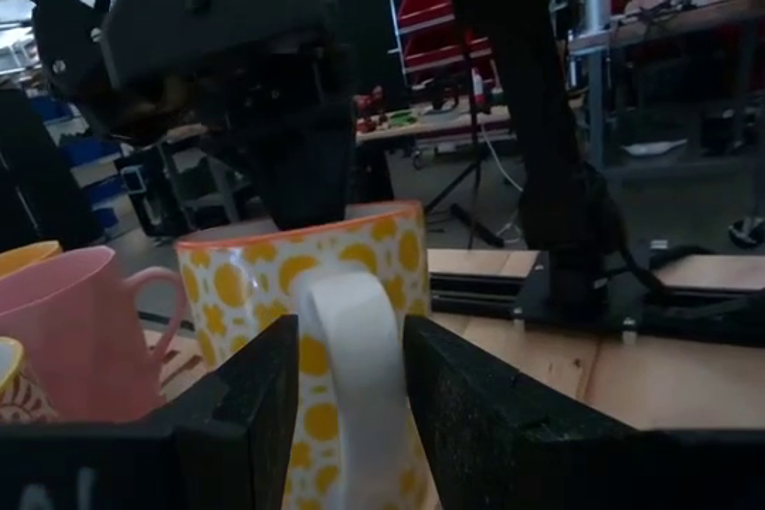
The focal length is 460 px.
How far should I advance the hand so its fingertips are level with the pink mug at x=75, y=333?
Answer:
It's 10.6 cm.
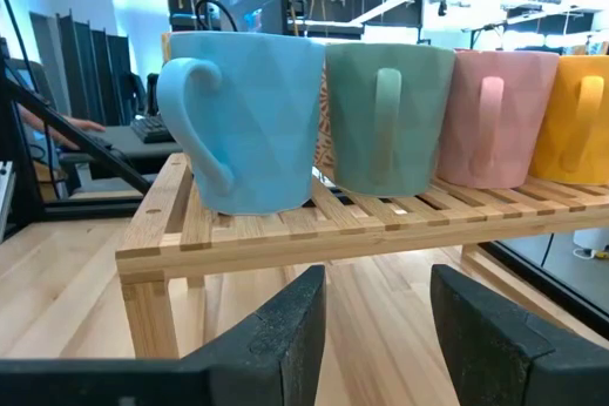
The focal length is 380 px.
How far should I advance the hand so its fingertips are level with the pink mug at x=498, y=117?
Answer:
It's 17.0 cm.
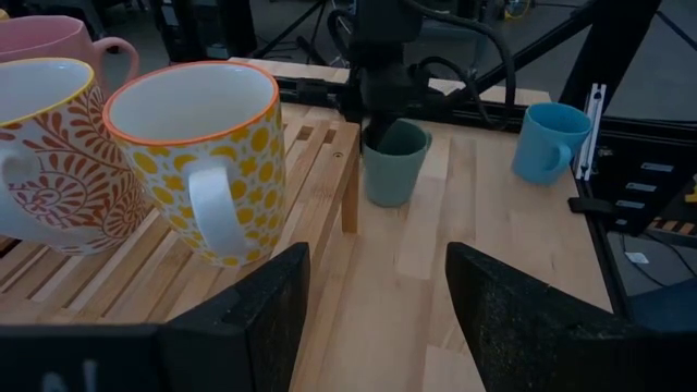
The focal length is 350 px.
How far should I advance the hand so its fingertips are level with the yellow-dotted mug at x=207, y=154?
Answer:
It's 5.8 cm.
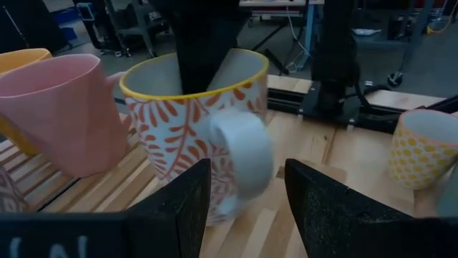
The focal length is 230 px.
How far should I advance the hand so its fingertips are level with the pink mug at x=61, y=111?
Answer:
It's 7.8 cm.
